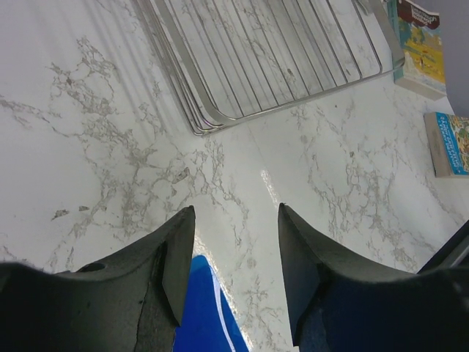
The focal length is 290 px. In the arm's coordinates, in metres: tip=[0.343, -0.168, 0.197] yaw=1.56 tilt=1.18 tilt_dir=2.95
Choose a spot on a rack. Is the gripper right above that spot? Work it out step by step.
Rack: pixel (243, 60)
Spot straight below the gripper: (169, 235)
Error right in the image: about 0.087 m
Error up in the image: about 0.245 m
Image right, in the arm's axes = (cos(yaw), sin(yaw)) = (cos(1.56), sin(1.56)) = (0.011, 1.000)
Image up, in the arm's axes = (-sin(yaw), cos(yaw)) = (-1.000, 0.011)
Move = error right * image right + error up * image up = 0.087 * (0.011, 1.000) + 0.245 * (-1.000, 0.011) = (-0.244, 0.090) m
New position = tip + move = (0.343, -0.168) + (-0.244, 0.090) = (0.099, -0.078) m
Length of the move = sqrt((-0.244)^2 + 0.090^2) = 0.260 m
Lined up (within 0.02 m)? 0.260 >= 0.02, so no
